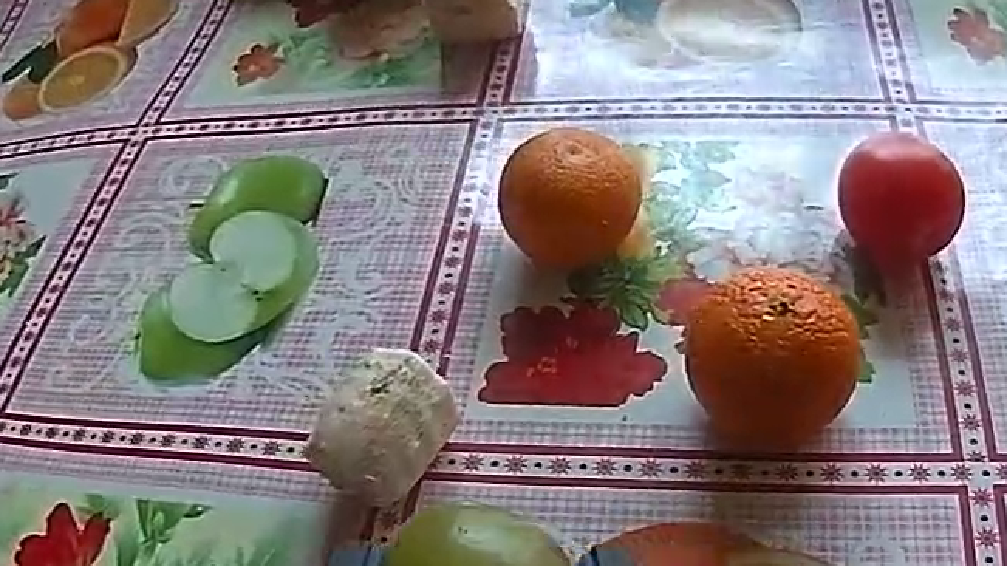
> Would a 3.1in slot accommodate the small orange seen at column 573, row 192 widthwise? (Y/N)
Y
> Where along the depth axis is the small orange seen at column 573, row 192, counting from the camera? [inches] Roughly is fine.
about 9in
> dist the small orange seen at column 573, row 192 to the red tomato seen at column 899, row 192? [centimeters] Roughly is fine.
about 8cm
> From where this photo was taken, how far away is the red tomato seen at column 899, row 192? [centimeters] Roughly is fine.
about 20cm
